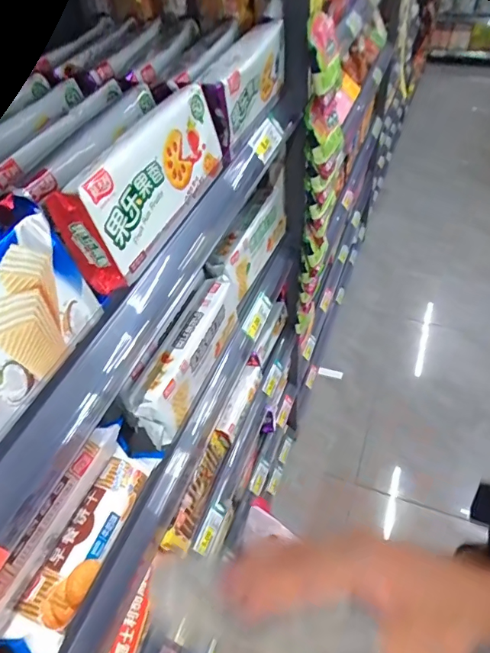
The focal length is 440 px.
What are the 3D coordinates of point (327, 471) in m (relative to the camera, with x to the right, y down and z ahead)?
(0.261, 0.459, 1.394)

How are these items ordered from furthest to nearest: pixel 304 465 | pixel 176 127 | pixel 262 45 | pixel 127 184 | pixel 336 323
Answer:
pixel 336 323 > pixel 304 465 > pixel 262 45 > pixel 176 127 > pixel 127 184

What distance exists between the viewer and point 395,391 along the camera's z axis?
1.516 metres

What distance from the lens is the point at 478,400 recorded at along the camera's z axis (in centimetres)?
162.7

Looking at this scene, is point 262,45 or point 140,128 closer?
point 140,128

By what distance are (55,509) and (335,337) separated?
131.5 cm

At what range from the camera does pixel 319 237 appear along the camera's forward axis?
0.816 meters

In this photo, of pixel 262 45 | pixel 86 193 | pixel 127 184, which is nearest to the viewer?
pixel 86 193

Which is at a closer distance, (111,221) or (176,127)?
(111,221)

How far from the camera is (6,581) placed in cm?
41.0

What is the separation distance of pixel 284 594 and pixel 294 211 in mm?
642

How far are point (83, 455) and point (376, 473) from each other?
3.791 ft

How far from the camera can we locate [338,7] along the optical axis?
2.600ft

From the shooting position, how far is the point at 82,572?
45.3 centimetres

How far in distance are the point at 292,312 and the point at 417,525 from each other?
31.32 inches

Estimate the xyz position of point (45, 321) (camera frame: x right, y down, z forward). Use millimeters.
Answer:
(-150, -4, 331)

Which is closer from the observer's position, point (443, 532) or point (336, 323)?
point (443, 532)

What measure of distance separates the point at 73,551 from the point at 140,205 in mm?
354

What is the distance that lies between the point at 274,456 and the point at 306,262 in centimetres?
70.8

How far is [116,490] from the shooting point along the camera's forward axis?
495mm

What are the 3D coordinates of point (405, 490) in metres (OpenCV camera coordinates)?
(0.483, 0.494, 1.328)

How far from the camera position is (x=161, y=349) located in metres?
0.573

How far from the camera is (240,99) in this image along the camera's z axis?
0.521 m
